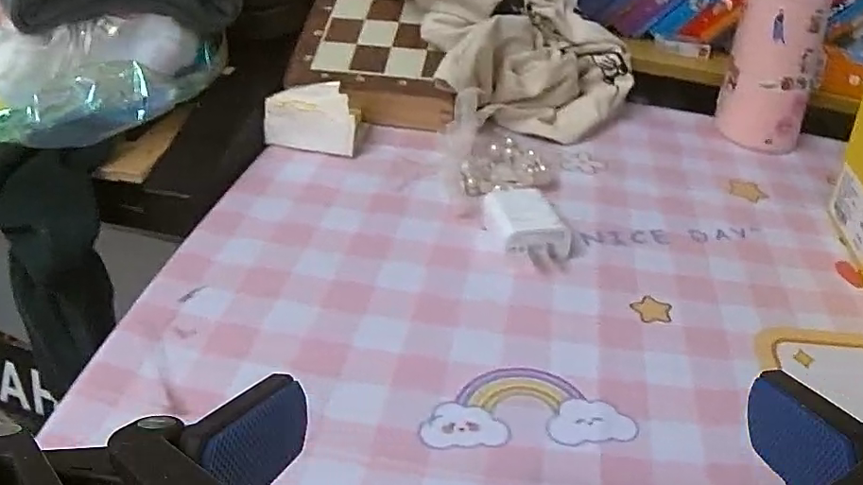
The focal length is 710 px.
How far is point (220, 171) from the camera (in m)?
0.482
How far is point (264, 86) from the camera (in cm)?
55.6
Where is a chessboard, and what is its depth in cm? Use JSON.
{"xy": [376, 28], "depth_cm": 59.5}
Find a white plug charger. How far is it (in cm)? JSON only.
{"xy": [527, 223], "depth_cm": 44.1}
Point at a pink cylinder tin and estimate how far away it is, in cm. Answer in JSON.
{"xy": [772, 57], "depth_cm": 60.7}
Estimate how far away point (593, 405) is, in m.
0.350
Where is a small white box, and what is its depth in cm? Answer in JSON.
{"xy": [309, 118], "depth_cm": 53.1}
